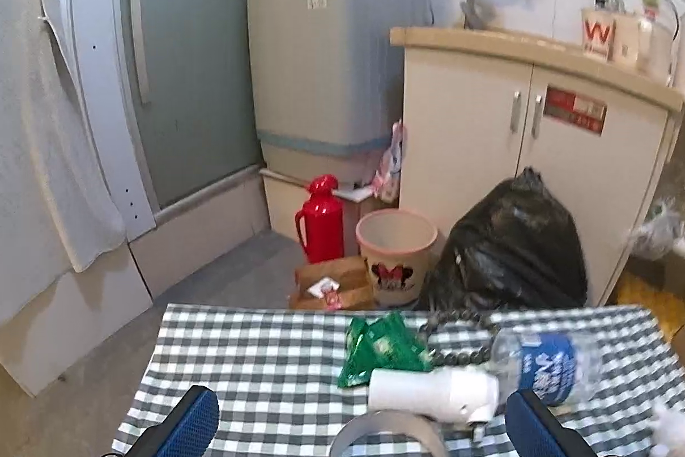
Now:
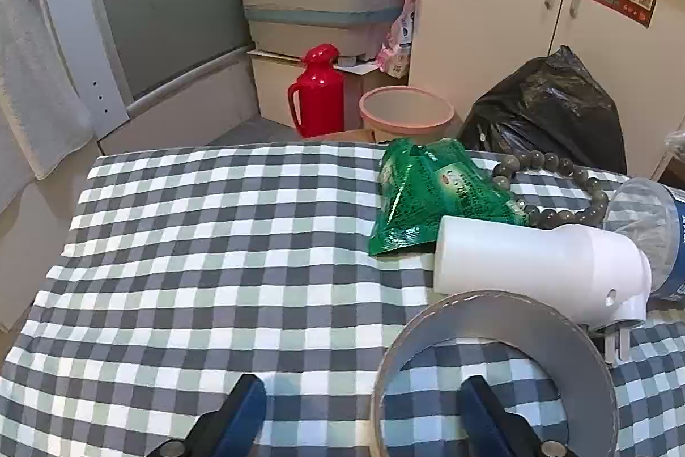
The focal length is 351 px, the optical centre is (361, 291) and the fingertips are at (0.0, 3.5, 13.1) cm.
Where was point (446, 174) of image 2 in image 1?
[379, 343]
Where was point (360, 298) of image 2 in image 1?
[331, 410]
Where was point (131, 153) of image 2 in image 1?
[193, 306]
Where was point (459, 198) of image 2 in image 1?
[386, 356]
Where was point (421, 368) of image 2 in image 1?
[359, 445]
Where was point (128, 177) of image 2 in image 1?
[193, 325]
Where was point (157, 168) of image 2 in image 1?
[213, 322]
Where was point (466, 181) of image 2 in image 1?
[391, 345]
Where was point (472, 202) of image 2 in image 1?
[394, 358]
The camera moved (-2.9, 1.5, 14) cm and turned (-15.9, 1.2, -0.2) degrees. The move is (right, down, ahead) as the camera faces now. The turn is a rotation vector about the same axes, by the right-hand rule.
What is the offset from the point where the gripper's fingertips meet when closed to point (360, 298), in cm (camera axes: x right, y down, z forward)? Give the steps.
Match in image 1: (331, 410)
Lens distortion: small
Without the rotation = (331, 410) rotated by (15.9, -1.2, 0.2) degrees = (325, 308)
Shift in x = 325 - 360 = -35 px
Pixels from centre = 325 - 361 = -36 px
Depth = (focal length * move right - pixels from centre * move ahead) / shift = (351 * (-2.9) - (-36) * 14) / (-35) = (-1017.9 - (-504)) / (-35) = -513.9 / (-35) = 14.7 cm
Right of the camera = (x - centre x) * depth / focal length = (360 - 361) * 14.7 / 351 = 0.0 cm
Down from the camera = (y - centre y) * depth / focal length = (298 - 291) * 14.7 / 351 = 0.3 cm
From the fingertips = (right, down, depth) - fingertips = (0.0, 0.3, 14.7) - (0.0, 3.5, 13.1) = (0.0, -3.2, 1.6) cm
Would the fingertips close on that exact spot? no
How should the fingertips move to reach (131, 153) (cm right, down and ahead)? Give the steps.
Match in image 1: (193, 306)
Lens distortion: too large to triangulate
Estimated depth ~ 18.1 cm
Right of the camera ~ -15.2 cm
Down from the camera ~ -9.1 cm
From the fingertips = (right, down, depth) - fingertips = (-15.2, -9.1, 18.1) - (0.0, 3.5, 13.1) = (-15.2, -12.6, 5.0) cm
Would the fingertips close on that exact spot? no
